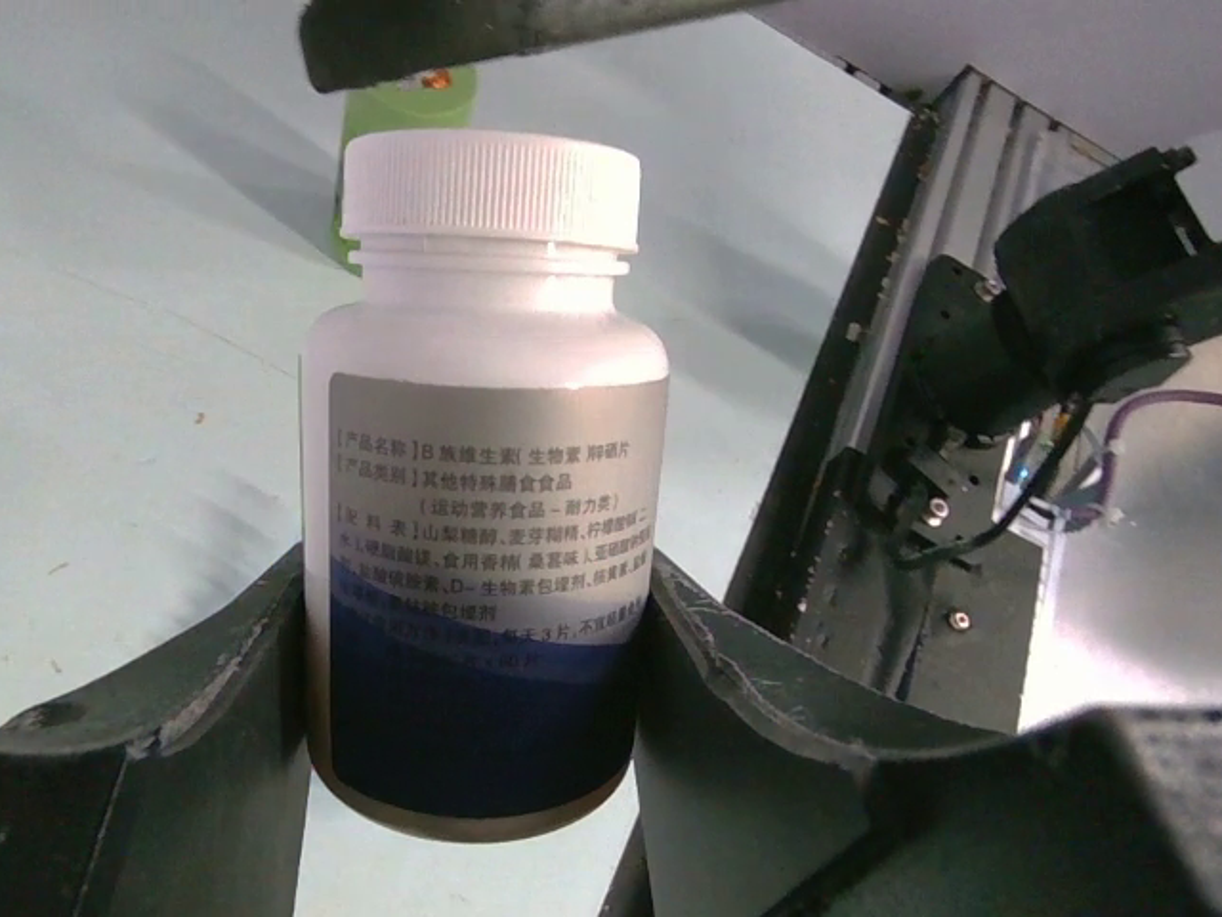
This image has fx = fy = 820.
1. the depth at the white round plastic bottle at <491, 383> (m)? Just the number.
0.096
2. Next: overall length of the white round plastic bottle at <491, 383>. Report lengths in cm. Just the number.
8.7
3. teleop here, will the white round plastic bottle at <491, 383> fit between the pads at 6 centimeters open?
Yes.
